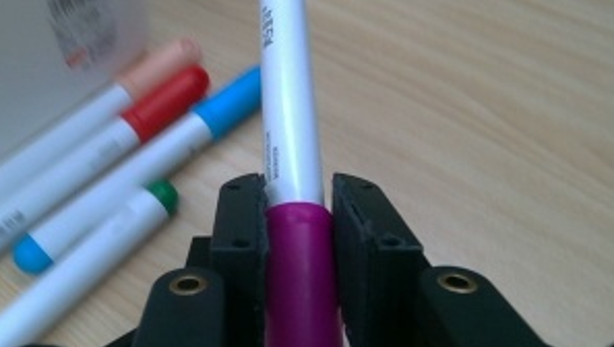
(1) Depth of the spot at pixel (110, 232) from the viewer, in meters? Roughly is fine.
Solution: 0.16 m.
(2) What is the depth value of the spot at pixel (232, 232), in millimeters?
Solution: 77 mm.
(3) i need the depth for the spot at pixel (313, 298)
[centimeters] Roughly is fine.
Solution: 9 cm.
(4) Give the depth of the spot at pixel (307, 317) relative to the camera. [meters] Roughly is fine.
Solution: 0.08 m.
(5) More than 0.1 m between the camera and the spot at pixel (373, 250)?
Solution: No.
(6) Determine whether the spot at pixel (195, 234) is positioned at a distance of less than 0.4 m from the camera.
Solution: Yes.
